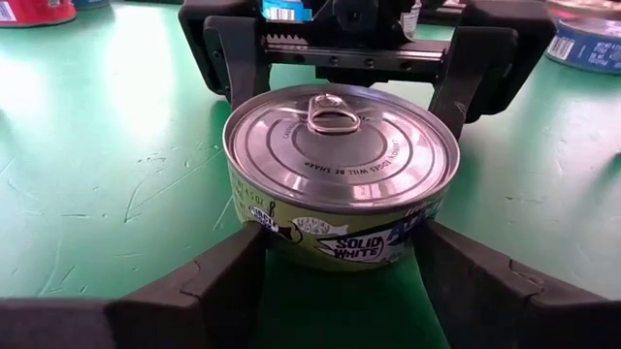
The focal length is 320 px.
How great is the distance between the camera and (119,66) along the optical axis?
0.818 feet

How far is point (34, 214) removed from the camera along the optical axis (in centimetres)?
12.1

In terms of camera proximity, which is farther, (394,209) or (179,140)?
(179,140)

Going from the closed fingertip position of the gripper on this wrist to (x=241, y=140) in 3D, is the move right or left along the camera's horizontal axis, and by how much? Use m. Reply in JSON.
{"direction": "left", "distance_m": 0.034}

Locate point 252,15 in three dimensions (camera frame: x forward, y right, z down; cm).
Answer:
(16.5, -3.2, -8.5)

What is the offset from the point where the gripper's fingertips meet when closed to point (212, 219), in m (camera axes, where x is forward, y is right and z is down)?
(0.016, -0.050, -0.002)

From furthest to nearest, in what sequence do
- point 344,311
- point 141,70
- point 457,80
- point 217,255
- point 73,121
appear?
1. point 141,70
2. point 73,121
3. point 457,80
4. point 344,311
5. point 217,255

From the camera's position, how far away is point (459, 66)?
14.2 cm

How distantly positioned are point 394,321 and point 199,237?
74 millimetres

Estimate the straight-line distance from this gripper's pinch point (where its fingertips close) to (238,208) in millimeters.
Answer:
38

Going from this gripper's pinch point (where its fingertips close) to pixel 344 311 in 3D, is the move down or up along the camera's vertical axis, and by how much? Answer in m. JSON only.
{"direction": "down", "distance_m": 0.023}

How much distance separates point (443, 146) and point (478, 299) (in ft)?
0.18

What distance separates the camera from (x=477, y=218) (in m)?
0.13

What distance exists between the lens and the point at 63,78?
8.93 inches

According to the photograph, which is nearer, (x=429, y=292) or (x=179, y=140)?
(x=429, y=292)

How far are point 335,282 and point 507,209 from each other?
8.8 cm

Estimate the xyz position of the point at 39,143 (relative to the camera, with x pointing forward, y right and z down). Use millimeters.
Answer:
(159, -140, -17)

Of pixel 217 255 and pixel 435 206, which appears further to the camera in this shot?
pixel 435 206

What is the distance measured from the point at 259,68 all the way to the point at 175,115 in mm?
65

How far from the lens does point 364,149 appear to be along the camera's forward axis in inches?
4.12

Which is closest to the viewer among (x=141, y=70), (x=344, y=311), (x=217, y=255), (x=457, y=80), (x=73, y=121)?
(x=217, y=255)

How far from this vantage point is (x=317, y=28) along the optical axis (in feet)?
0.55

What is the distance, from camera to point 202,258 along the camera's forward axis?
75mm

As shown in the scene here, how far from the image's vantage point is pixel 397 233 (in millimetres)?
95

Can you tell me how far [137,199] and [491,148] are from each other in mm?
185

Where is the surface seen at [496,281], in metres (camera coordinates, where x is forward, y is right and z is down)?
(0.064, 0.038, 0.022)

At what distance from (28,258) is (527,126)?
26.4 centimetres
